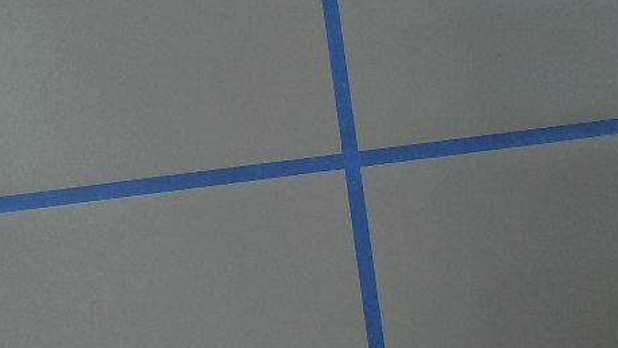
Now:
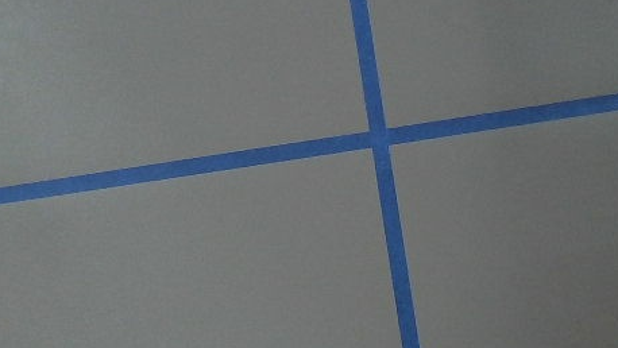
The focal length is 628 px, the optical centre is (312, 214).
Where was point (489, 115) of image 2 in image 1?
[454, 141]
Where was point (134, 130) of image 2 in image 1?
[116, 146]
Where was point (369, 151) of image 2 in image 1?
[341, 172]
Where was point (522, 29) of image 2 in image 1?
[486, 61]
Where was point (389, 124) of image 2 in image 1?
[361, 147]
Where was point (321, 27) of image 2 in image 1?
[298, 54]
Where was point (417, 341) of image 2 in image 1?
out of view
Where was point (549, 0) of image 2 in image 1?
[511, 36]
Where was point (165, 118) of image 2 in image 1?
[146, 135]
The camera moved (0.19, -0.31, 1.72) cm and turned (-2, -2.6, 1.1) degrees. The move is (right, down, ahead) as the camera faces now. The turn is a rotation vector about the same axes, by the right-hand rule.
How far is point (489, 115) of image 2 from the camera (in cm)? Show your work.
Same point in image 1: (454, 141)
Lens distortion: small
With the camera's turn undone = (454, 141) rotated by (2, 2.6, -1.1) degrees = (483, 115)
Shift in x = 483 − 489 = -6 px, too small to triangulate
Estimated depth ≈ 36.9 cm
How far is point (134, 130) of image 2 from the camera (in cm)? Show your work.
Same point in image 1: (116, 146)
Lens distortion: small
With the camera's turn undone = (116, 146) rotated by (2, 2.6, -1.1) degrees = (145, 128)
Shift in x = 145 − 134 = 11 px
Pixels from centre = 145 − 312 = -167 px
Depth = (focal length × move right − pixels from centre × move ahead) / shift = (628 × 0.19 − (-167) × 1.72) / 11 = (119.32 − (-287.24)) / 11 = 406.56 / 11 = 37.0 cm
